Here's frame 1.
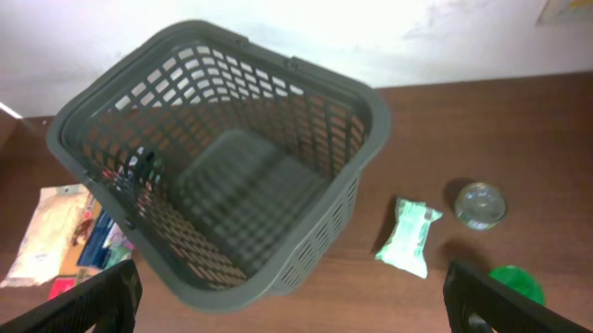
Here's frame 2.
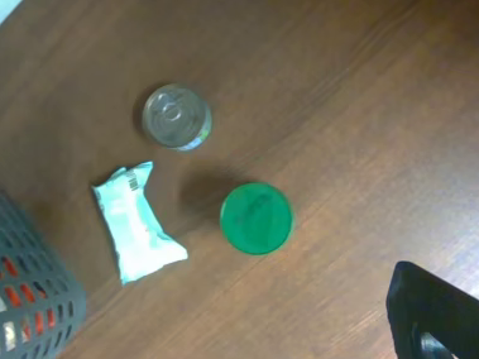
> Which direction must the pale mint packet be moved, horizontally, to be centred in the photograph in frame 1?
Left
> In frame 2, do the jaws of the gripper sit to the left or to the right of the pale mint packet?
Right
